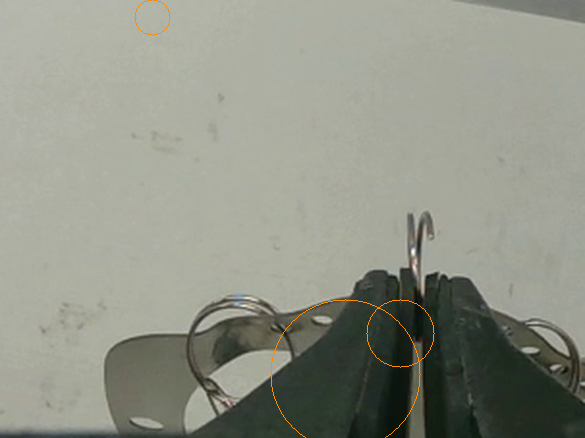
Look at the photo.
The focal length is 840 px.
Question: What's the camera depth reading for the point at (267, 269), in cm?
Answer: 54.0 cm.

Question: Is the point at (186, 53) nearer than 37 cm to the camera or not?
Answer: No.

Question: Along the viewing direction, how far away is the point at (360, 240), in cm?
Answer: 55.1 cm.

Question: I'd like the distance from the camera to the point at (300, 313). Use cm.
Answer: 51.3 cm.

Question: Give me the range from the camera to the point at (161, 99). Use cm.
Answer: 62.9 cm.

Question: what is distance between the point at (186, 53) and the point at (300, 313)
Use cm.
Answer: 24.9 cm.

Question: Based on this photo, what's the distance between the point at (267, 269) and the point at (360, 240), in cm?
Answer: 6.3 cm.

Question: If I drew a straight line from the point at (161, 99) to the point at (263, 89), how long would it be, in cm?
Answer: 7.4 cm.

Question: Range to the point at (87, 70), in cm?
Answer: 64.8 cm.

